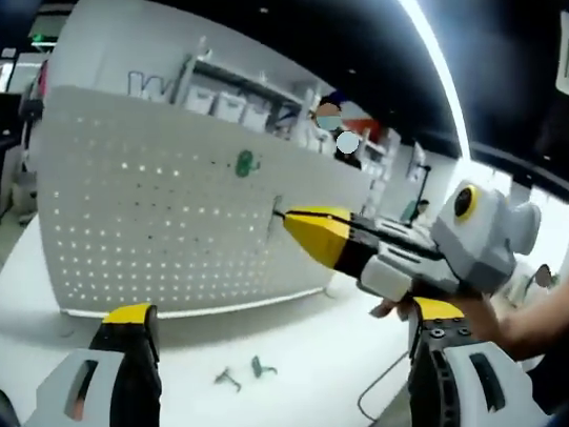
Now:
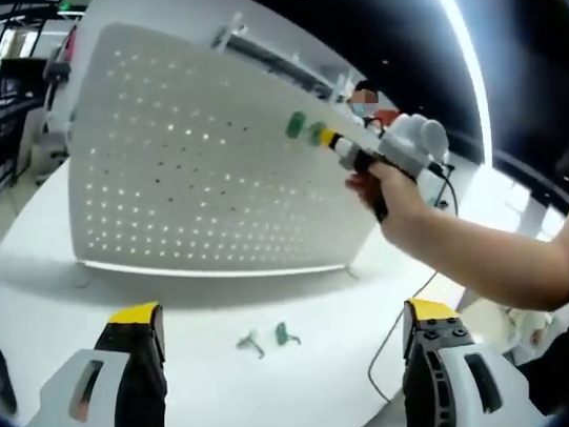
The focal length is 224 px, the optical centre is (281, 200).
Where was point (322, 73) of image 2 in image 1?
[291, 89]
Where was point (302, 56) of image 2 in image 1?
[270, 75]
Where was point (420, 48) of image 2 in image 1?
[385, 53]
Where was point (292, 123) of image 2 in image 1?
[241, 162]
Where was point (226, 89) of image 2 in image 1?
[169, 139]
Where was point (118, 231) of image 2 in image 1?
[93, 278]
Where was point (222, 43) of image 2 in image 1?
[188, 70]
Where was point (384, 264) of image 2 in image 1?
hidden
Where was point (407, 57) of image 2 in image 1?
[373, 63]
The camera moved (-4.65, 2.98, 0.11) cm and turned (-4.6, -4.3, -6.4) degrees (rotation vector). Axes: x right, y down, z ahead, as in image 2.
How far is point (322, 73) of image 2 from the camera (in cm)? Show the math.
Same point in image 1: (291, 89)
Lens distortion: too large to triangulate
Estimated depth ≈ 301.9 cm
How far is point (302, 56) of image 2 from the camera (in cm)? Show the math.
Same point in image 1: (270, 75)
Lens distortion: too large to triangulate
Estimated depth ≈ 274.8 cm
